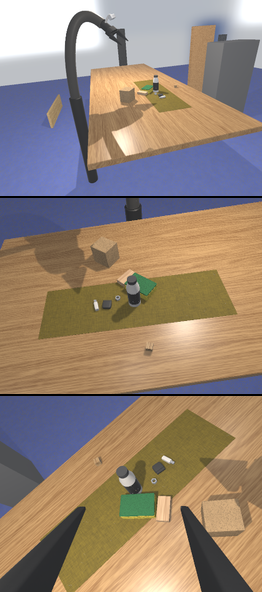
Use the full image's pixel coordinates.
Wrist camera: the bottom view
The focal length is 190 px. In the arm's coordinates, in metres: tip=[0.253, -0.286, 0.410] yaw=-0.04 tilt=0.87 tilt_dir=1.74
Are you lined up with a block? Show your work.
Block: at (163, 509)
Spot straight below the gripper: (174, 547)
Offset right in the image ≈ -0.020 m
Offset up in the image ≈ 0.100 m
Image right, in the arm's axes = (cos(yaw), sin(yaw)) = (cos(-0.04), sin(-0.04)) = (0.999, -0.040)
Image up, in the arm's axes = (-sin(yaw), cos(yaw)) = (0.040, 0.999)
Move = offset right × image right + offset up × image up = -0.020 × (0.999, -0.040) + 0.100 × (0.040, 0.999) = (-0.016, 0.101) m
Goal = tip + move = (0.253, -0.286) + (-0.016, 0.101) = (0.237, -0.185) m
Distance to move = √((-0.016)² + 0.101²) = 0.102 m
Lined up (within 0.02 m)? 0.102 ≥ 0.02, so no
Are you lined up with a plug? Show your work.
Plug: at (158, 468)
Spot straight below the gripper: (174, 547)
Offset right in the image ≈ -0.032 m
Offset up in the image ≈ 0.236 m
Image right, in the arm's axes = (cos(yaw), sin(yaw)) = (cos(-0.04), sin(-0.04)) = (0.999, -0.040)
Image up, in the arm's axes = (-sin(yaw), cos(yaw)) = (0.040, 0.999)
Move = offset right × image right + offset up × image up = -0.032 × (0.999, -0.040) + 0.236 × (0.040, 0.999) = (-0.023, 0.237) m
Goal = tip + move = (0.253, -0.286) + (-0.023, 0.237) = (0.230, -0.049) m
Distance to move = √((-0.023)² + 0.237²) = 0.238 m
Lined up (within 0.02 m)? 0.238 ≥ 0.02, so no
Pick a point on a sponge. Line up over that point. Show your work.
Sponge: at (138, 506)
Spot straight below the gripper: (174, 547)
Offset right in the image ≈ -0.090 m
Offset up in the image ≈ 0.110 m
Image right, in the arm's axes = (cos(yaw), sin(yaw)) = (cos(-0.04), sin(-0.04)) = (0.999, -0.040)
Image up, in the arm's axes = (-sin(yaw), cos(yaw)) = (0.040, 0.999)
Move = offset right × image right + offset up × image up = -0.090 × (0.999, -0.040) + 0.110 × (0.040, 0.999) = (-0.086, 0.113) m
Goal = tip + move = (0.253, -0.286) + (-0.086, 0.113) = (0.167, -0.173) m
Distance to move = √((-0.086)² + 0.113²) = 0.142 m
Lined up already (within 0.02 m)? 0.142 ≥ 0.02, so no
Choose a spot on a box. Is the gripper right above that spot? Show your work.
Box: at (222, 518)
Spot straight below the gripper: (174, 547)
Offset right in the image ≈ 0.118 m
Offset up in the image ≈ 0.052 m
Image right, in the arm's axes = (cos(yaw), sin(yaw)) = (cos(-0.04), sin(-0.04)) = (0.999, -0.040)
Image up, in the arm's axes = (-sin(yaw), cos(yaw)) = (0.040, 0.999)
Move = offset right × image right + offset up × image up = 0.118 × (0.999, -0.040) + 0.052 × (0.040, 0.999) = (0.120, 0.047) m
Goal = tip + move = (0.253, -0.286) + (0.120, 0.047) = (0.373, -0.239) m
Distance to move = √(0.120² + 0.047²) = 0.129 m
Lined up (within 0.02 m)? 0.129 ≥ 0.02, so no
